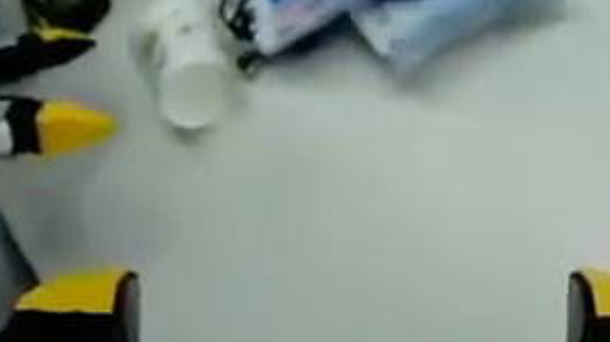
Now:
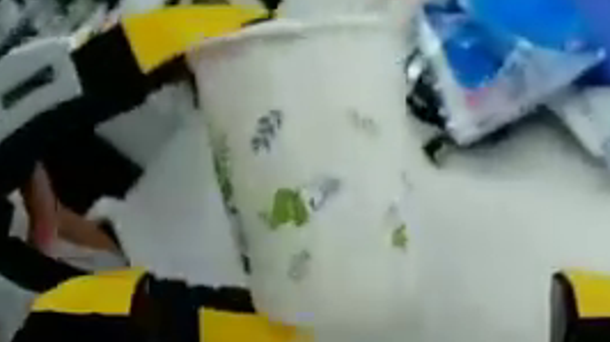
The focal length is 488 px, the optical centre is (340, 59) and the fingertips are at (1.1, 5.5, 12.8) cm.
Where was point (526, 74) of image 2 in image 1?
out of view
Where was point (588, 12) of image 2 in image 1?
out of view
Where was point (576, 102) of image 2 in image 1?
[374, 12]
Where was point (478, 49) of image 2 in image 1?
out of view
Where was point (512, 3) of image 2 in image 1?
out of view
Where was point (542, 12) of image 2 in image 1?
out of view
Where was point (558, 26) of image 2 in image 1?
out of view
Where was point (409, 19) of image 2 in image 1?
out of view
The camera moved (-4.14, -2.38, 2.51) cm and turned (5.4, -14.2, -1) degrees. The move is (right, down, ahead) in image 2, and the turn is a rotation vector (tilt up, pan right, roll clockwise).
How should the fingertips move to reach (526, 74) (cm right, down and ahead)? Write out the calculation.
Match in image 1: out of view, so can't triangulate
Estimated depth ≈ 24.4 cm
Right of the camera ≈ 9.8 cm
Down from the camera ≈ 0.8 cm
From the fingertips = (right, down, depth) − fingertips = (9.8, 0.8, 24.4) − (1.1, 5.5, 12.8) = (8.7, -4.7, 11.6) cm
Between the fingers? no
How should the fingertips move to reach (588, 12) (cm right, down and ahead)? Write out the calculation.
Match in image 1: out of view, so can't triangulate
Estimated depth ≈ 29.1 cm
Right of the camera ≈ 16.3 cm
Down from the camera ≈ -3.1 cm
From the fingertips = (right, down, depth) − fingertips = (16.3, -3.1, 29.1) − (1.1, 5.5, 12.8) = (15.2, -8.6, 16.3) cm
Between the fingers? no
